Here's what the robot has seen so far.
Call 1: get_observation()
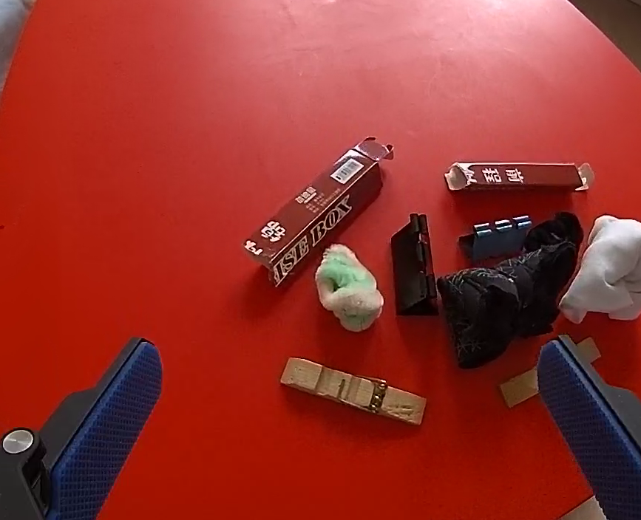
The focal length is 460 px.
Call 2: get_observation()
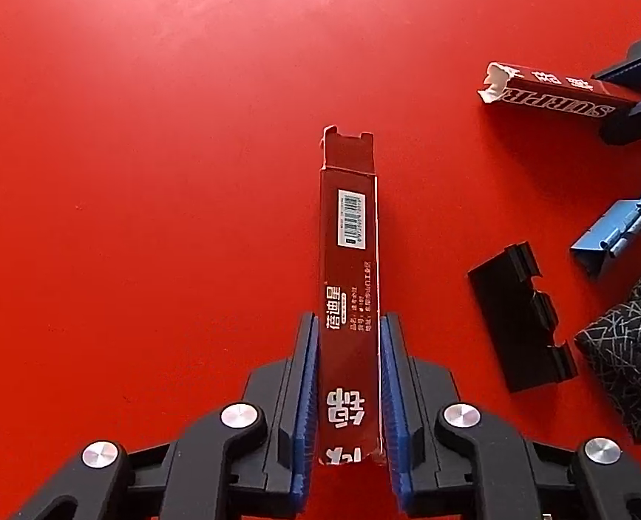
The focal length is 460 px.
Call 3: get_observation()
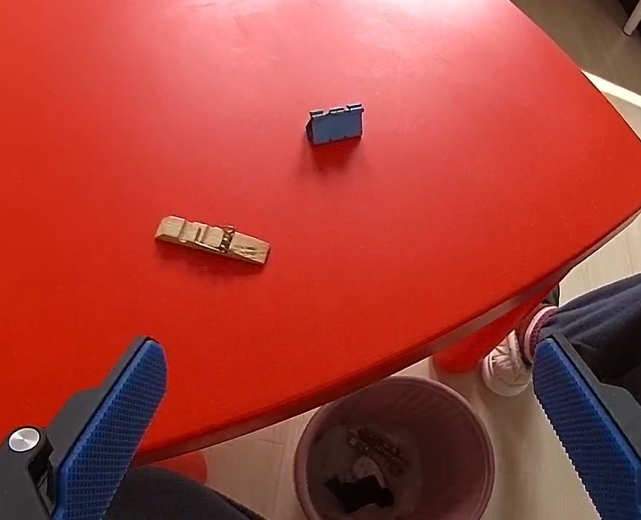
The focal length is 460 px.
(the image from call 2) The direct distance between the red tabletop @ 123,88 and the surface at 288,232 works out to 0.090 meters.
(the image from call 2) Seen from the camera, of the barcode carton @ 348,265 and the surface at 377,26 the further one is the surface at 377,26.
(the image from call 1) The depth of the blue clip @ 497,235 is 0.203 meters.
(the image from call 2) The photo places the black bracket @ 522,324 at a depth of 0.114 meters.
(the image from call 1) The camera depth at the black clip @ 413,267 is 0.192 meters.
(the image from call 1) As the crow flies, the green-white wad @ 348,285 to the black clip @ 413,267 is 0.030 meters.
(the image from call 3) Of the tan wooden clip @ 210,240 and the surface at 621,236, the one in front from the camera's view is the tan wooden clip @ 210,240.
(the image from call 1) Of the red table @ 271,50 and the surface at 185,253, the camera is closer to the surface at 185,253.
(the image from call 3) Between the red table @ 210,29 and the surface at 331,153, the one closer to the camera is the surface at 331,153.
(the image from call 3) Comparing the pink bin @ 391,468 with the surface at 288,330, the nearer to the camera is the surface at 288,330.
